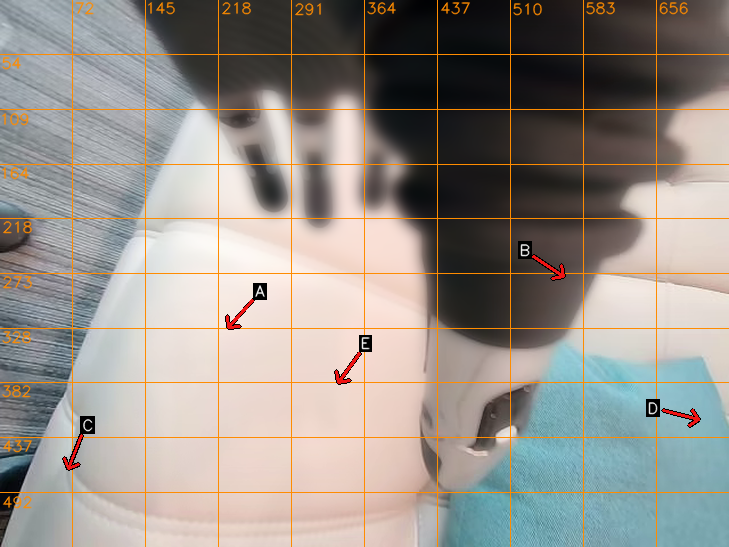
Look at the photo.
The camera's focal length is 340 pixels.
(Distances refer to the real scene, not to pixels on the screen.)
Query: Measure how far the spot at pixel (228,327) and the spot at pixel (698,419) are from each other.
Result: approx. 47.5 centimeters
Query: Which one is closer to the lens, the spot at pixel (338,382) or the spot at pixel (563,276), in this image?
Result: the spot at pixel (563,276)
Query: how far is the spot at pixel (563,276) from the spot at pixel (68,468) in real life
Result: approx. 34.6 centimeters
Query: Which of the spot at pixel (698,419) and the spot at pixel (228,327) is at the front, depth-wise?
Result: the spot at pixel (228,327)
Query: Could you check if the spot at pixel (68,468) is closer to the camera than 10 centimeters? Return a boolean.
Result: false
